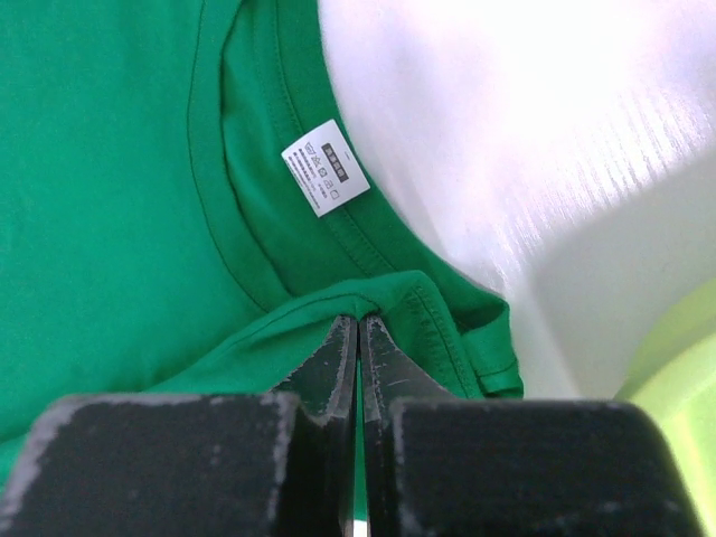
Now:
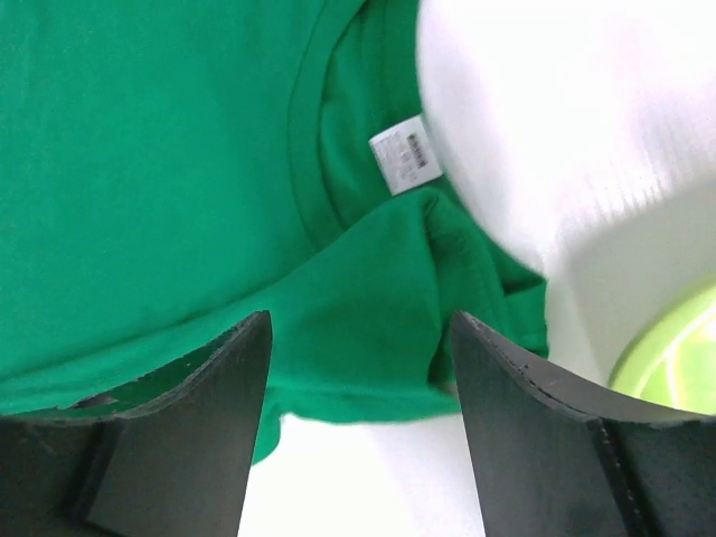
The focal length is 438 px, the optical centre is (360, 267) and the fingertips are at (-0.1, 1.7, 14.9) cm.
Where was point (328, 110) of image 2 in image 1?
[229, 122]
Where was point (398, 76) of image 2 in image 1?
[303, 73]
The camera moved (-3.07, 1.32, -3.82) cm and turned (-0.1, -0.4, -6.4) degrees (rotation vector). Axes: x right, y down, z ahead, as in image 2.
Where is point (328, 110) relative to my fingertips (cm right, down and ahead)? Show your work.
Same point in image 1: (229, 122)
Lens distortion: small
With the camera's turn undone = (229, 122) rotated by (0.1, 0.4, 6.4) degrees = (249, 108)
Shift in x = 249 − 328 = -79 px
Pixels from centre = 249 − 360 = -111 px
Depth = (focal length × move right − pixels from centre × move ahead) ÷ shift = (438 × (-3.07) − (-111) × (-3.82)) ÷ (-79) = (-1344.66 − 424.02) ÷ (-79) = -1768.68 ÷ (-79) = 22.4 cm
Right of the camera = (x − centre x) × depth ÷ focal length = (328 − 360) × 22.4 ÷ 438 = -1.6 cm
Down from the camera = (y − centre y) × depth ÷ focal length = (110 − 267) × 22.4 ÷ 438 = -8.0 cm
From the fingertips = (right, down, depth) − fingertips = (-1.6, -8.0, 22.4) − (-0.1, 1.7, 14.9) = (-1.5, -9.7, 7.5) cm
Between the fingers? no
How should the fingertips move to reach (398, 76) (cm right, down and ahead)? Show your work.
Same point in image 1: (303, 73)
Lens distortion: small
With the camera's turn undone = (303, 73) rotated by (0.1, 0.4, 6.4) degrees = (328, 67)
Shift in x = 328 − 398 = -70 px
Pixels from centre = 328 − 360 = -32 px
Depth = (focal length × move right − pixels from centre × move ahead) ÷ shift = (438 × (-3.07) − (-32) × (-3.82)) ÷ (-70) = (-1344.66 − 122.24) ÷ (-70) = -1466.9 ÷ (-70) = 21.0 cm
Right of the camera = (x − centre x) × depth ÷ focal length = (398 − 360) × 21.0 ÷ 438 = 1.8 cm
Down from the camera = (y − centre y) × depth ÷ focal length = (76 − 267) × 21.0 ÷ 438 = -9.2 cm
From the fingertips = (right, down, depth) − fingertips = (1.8, -9.2, 21.0) − (-0.1, 1.7, 14.9) = (1.9, -10.9, 6.1) cm
Between the fingers? no
